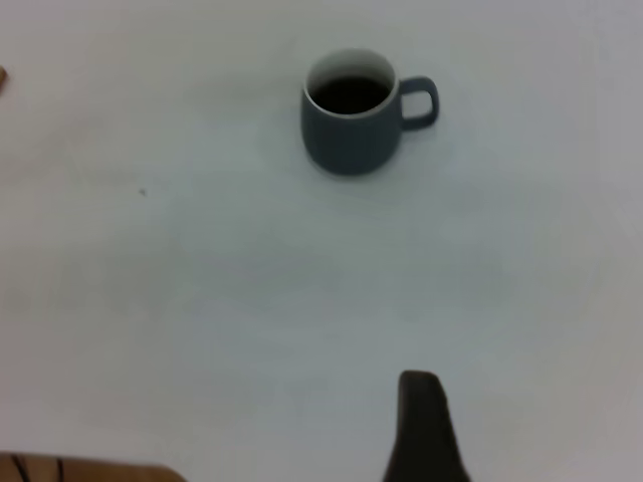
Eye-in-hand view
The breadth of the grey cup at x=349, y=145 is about 103 millimetres.
